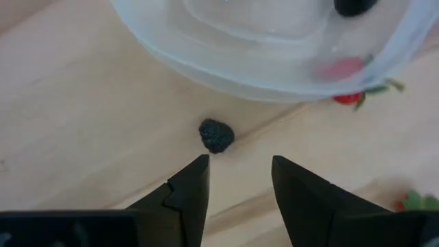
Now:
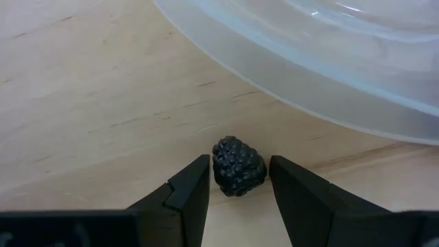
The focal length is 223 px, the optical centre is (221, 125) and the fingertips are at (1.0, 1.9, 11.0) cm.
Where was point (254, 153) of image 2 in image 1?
[224, 125]
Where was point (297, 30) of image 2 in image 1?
[231, 47]
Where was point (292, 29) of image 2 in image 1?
[230, 47]
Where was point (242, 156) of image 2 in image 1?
[218, 129]
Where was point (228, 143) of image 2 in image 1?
[208, 124]
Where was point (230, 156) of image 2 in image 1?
[211, 130]
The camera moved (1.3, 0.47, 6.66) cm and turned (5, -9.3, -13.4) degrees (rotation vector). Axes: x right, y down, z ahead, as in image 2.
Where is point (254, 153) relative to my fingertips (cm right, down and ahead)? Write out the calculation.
Same point in image 1: (224, 125)
Lens distortion: small
With the camera's turn undone = (224, 125) rotated by (-5, 9.3, 13.4) degrees = (258, 150)
Shift in x = 258 - 254 = 4 px, too small to triangulate
Depth by eye ≈ 10.8 cm
Right of the camera = (x - centre x) · depth / focal length = (254 - 221) · 10.8 / 223 = 1.6 cm
Down from the camera = (y - centre y) · depth / focal length = (153 - 125) · 10.8 / 223 = 1.4 cm
Offset = (right, down, depth) - fingertips = (1.6, 1.4, 10.8) - (1.0, 1.9, 11.0) = (0.6, -0.5, -0.2) cm
Between the fingers? yes
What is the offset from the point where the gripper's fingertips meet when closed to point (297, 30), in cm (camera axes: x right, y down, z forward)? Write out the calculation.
Same point in image 1: (231, 47)
Lens distortion: small
With the camera's turn undone = (231, 47) rotated by (-5, 9.3, 13.4) degrees = (283, 75)
Shift in y = 75 - 30 = 45 px
Pixels from centre = 75 - 125 = -50 px
Depth = (focal length · move down - pixels from centre · move ahead) / shift = (223 · 0.47 - (-50) · 6.66) / 45 = (104.81 - (-333)) / 45 = 437.81 / 45 = 9.7 cm
Right of the camera = (x - centre x) · depth / focal length = (297 - 221) · 9.7 / 223 = 3.3 cm
Down from the camera = (y - centre y) · depth / focal length = (30 - 125) · 9.7 / 223 = -4.1 cm
Offset = (right, down, depth) - fingertips = (3.3, -4.1, 9.7) - (1.0, 1.9, 11.0) = (2.3, -6.0, -1.3) cm
Between the fingers? no
